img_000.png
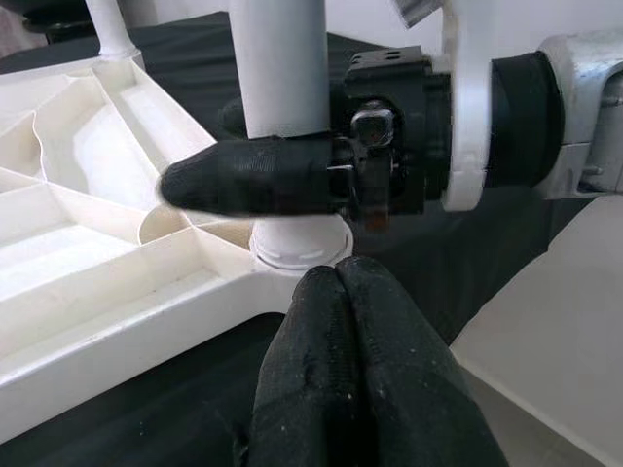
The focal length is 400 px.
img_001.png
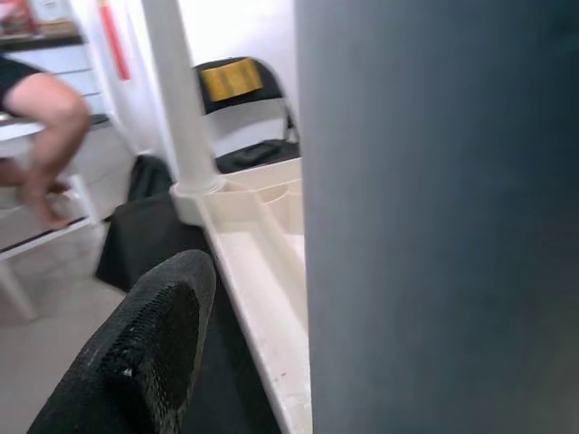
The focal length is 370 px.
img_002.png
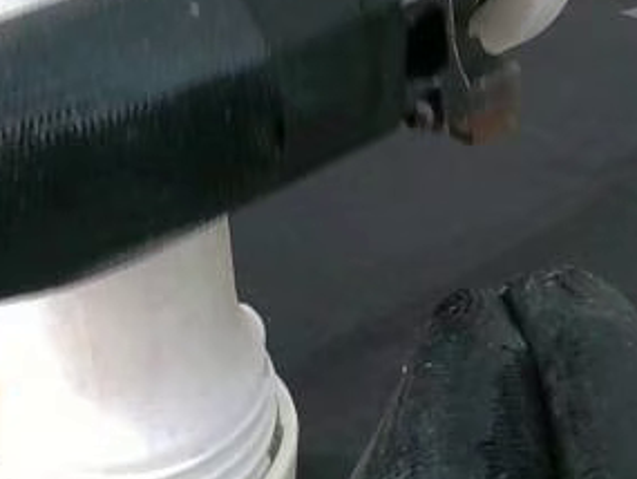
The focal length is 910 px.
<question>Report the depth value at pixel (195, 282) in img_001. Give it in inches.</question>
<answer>3.3 in.</answer>
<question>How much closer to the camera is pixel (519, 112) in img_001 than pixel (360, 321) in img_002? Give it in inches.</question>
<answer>9.8 in.</answer>
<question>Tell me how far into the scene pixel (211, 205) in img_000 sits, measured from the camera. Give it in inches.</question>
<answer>5.2 in.</answer>
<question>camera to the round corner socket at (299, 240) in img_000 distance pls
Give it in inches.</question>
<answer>6.0 in.</answer>
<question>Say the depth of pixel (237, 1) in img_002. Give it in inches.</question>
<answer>3.6 in.</answer>
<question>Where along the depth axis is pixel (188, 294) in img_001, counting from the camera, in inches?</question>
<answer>3.1 in.</answer>
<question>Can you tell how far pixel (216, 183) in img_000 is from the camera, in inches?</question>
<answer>5.0 in.</answer>
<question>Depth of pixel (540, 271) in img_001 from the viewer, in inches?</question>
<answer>2.7 in.</answer>
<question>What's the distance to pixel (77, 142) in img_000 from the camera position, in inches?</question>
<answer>12.1 in.</answer>
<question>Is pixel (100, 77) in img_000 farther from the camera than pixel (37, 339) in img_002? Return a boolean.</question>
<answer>True</answer>
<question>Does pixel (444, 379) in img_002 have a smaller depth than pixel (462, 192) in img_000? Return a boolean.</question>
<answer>True</answer>
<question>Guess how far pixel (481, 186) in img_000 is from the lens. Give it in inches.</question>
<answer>5.0 in.</answer>
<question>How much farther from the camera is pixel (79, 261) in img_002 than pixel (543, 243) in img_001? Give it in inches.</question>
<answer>0.9 in.</answer>
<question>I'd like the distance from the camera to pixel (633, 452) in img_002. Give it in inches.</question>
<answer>2.4 in.</answer>
